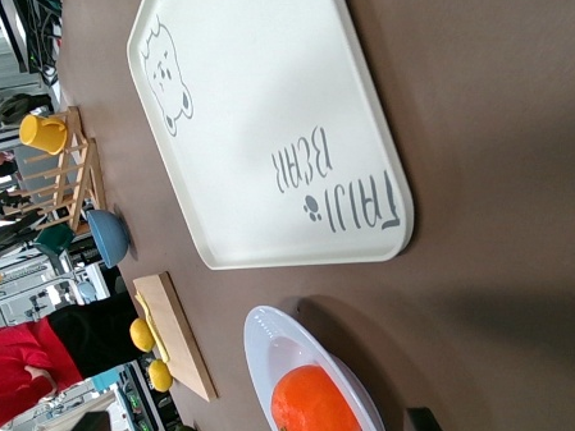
Find an orange. Give the pixel, then the depth in millimetres. -> x=315, y=412, 359 mm
Which one is closer up, the surface at x=210, y=210 or the surface at x=445, y=229? -> the surface at x=445, y=229
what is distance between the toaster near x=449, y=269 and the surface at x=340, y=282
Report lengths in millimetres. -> I can't tell, because I don't see any toaster.
Which object, the surface at x=307, y=110 or the surface at x=136, y=203, has more distance to the camera? -> the surface at x=136, y=203
distance camera the plate near x=264, y=349
Report lengths in millimetres. -> approximately 450 mm
